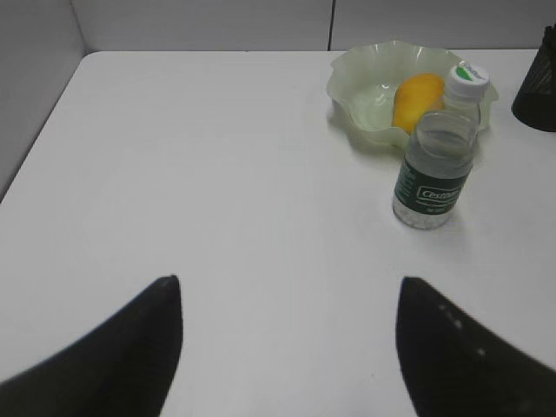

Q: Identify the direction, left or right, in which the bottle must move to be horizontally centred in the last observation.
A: Left.
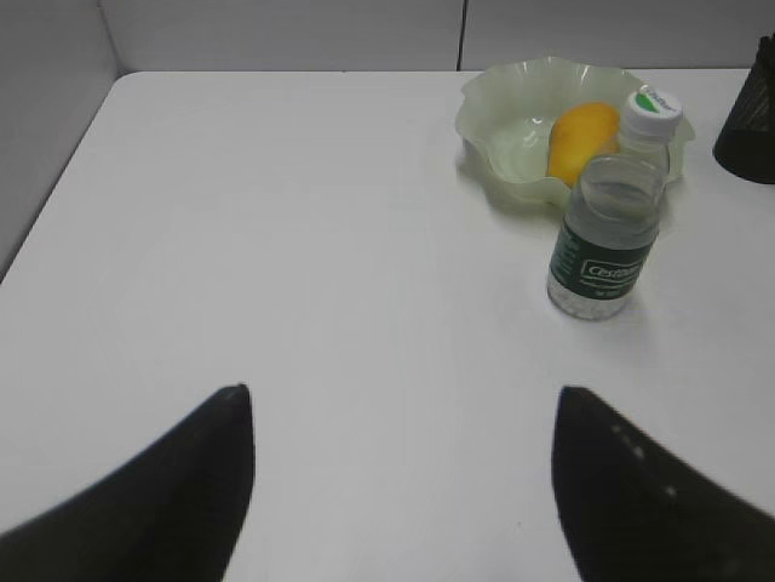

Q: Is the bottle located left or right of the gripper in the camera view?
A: Right.
